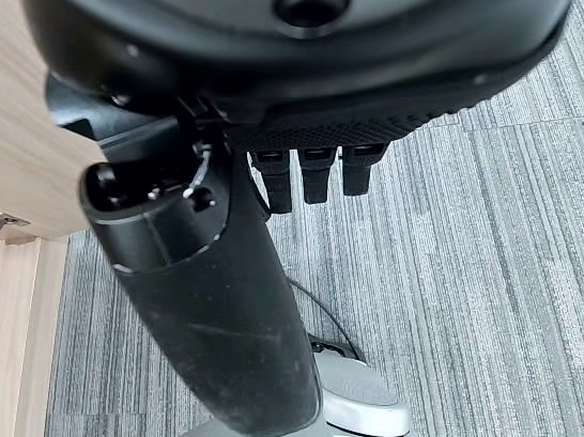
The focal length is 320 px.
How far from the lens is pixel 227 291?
0.077 m

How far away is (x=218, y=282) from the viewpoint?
0.244 feet

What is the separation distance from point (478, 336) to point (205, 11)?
62.8 centimetres

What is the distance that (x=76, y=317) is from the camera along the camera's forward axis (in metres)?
0.613

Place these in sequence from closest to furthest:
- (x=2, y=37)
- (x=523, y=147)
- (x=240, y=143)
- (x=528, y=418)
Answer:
(x=240, y=143) < (x=2, y=37) < (x=528, y=418) < (x=523, y=147)

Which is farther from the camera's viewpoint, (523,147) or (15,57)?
(523,147)

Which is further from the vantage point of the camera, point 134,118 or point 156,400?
point 156,400

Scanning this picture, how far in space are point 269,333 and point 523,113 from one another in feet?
2.491

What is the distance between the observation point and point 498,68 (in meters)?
0.055

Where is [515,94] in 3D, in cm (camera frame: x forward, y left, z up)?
(67.0, -43.4, 24.3)

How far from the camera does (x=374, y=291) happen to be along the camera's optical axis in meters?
0.578

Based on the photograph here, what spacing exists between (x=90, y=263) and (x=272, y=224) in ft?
1.272

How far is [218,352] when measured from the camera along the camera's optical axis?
8.3 centimetres

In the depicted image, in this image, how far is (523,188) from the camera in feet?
2.007

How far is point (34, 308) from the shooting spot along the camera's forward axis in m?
0.562

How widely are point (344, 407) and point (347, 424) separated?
1.2cm

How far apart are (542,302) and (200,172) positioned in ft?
2.170

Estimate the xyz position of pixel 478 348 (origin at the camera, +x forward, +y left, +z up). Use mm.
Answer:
(537, -299, -210)

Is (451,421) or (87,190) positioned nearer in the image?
(87,190)

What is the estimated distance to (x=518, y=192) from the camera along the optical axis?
610mm

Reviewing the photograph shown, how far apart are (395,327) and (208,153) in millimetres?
561

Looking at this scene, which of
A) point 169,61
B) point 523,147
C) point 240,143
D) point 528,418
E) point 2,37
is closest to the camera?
point 169,61

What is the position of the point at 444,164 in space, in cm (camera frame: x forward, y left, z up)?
(64.0, -28.8, 10.4)
